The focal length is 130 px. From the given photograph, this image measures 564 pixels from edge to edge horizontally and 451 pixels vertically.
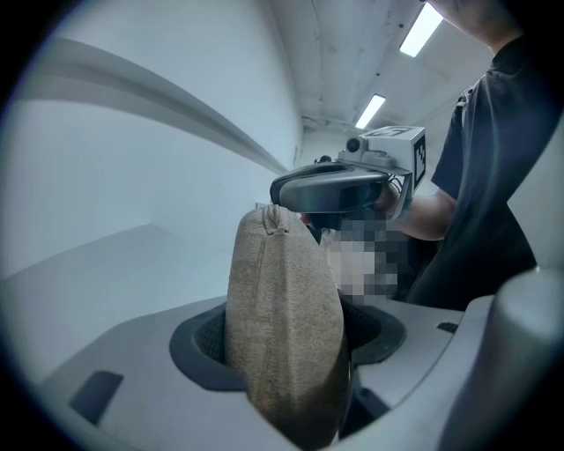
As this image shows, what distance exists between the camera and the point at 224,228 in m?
1.443

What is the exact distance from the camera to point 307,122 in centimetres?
363.1

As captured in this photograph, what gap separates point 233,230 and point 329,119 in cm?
394.7

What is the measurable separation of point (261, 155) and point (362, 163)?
213.1cm

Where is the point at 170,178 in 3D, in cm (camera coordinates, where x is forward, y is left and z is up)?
(68.0, 74.9, 31.2)

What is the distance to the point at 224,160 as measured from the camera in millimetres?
1172

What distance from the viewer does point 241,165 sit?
1484 millimetres

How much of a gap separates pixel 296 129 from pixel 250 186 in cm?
249.6

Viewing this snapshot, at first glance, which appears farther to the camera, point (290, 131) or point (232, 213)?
point (290, 131)

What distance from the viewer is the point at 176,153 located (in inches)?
26.27

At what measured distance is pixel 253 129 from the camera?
1.230 m

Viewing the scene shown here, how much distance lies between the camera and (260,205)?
225.0cm

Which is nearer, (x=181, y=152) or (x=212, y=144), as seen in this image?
(x=181, y=152)

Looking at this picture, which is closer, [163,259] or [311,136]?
[163,259]

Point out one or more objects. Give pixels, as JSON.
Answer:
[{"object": "tan glasses case", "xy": [286, 327]}]

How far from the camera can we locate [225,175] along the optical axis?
4.107ft

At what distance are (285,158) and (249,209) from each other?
154.9cm

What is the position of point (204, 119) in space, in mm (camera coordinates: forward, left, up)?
(772, 625, 828)
